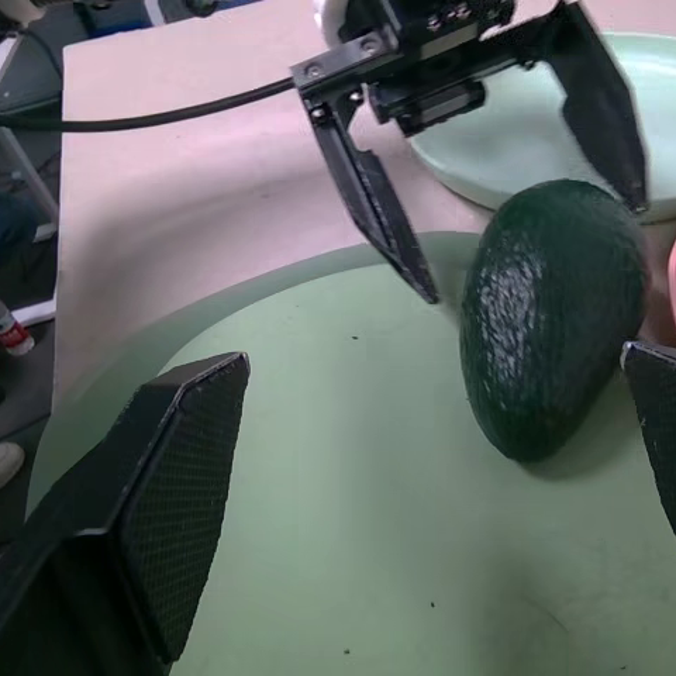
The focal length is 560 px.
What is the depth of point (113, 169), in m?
0.356
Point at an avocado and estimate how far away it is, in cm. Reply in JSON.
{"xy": [555, 285], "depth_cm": 15.6}
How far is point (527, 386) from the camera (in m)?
0.152
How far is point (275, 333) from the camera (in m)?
0.221
